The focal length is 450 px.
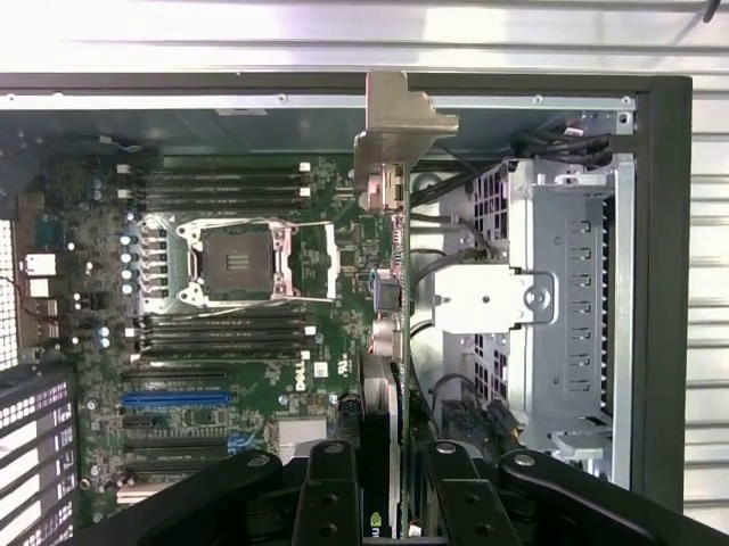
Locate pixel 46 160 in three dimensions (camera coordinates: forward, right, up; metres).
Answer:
(0.340, -0.243, 0.090)

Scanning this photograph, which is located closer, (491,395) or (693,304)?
(491,395)

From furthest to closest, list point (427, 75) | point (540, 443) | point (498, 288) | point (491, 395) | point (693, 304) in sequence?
point (693, 304) > point (491, 395) > point (498, 288) > point (540, 443) > point (427, 75)

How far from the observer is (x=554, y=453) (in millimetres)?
264

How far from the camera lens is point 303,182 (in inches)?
14.63

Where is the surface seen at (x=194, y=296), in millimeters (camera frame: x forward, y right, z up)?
(381, -144, -15)

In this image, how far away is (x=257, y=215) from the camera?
0.38 m

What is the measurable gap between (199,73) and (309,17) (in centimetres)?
21.2

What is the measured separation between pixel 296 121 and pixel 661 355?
256 millimetres

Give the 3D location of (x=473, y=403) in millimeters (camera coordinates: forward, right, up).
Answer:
(389, 95, -109)

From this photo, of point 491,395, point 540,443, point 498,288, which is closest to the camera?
point 540,443

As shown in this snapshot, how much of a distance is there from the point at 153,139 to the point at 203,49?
4.33 inches

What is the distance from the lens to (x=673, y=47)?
1.344 ft

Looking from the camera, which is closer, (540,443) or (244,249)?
(540,443)

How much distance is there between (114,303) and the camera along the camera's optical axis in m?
0.38

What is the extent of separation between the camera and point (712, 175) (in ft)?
1.33

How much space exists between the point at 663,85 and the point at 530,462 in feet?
0.79

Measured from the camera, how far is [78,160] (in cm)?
37.2

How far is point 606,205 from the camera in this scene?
1.037 ft

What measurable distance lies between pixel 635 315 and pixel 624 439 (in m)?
0.07

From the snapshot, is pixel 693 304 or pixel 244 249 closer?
pixel 244 249

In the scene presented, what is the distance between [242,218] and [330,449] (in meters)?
0.30

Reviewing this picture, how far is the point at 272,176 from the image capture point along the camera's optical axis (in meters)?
0.38
